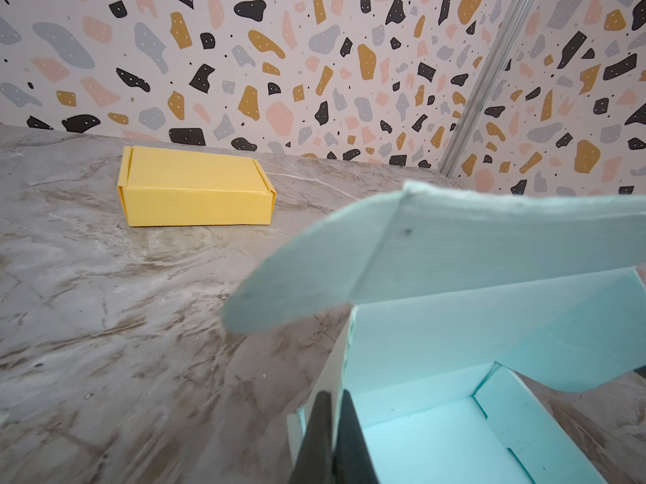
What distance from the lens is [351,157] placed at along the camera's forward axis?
0.675m

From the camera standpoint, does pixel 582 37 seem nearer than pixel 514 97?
Yes

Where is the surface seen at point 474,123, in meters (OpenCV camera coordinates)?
(0.407, -0.295, 0.727)

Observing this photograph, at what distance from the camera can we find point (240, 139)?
556mm

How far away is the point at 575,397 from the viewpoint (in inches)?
9.61

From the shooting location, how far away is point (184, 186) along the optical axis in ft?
0.968

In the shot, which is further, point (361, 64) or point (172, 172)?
point (361, 64)

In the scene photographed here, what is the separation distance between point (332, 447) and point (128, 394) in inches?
6.45

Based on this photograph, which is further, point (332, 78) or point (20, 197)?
point (332, 78)

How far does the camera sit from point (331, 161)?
60.6 centimetres

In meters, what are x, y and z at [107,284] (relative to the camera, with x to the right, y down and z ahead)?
(-0.177, 0.033, 0.230)

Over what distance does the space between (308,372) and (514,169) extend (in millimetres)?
700

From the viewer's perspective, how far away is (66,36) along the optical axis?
0.399 m

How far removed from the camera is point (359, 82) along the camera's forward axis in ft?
1.928

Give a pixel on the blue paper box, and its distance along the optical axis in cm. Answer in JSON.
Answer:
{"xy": [432, 436], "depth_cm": 18.1}

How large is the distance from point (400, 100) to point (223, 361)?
0.645 metres

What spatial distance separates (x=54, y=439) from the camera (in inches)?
5.77

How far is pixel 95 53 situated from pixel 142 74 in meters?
0.055
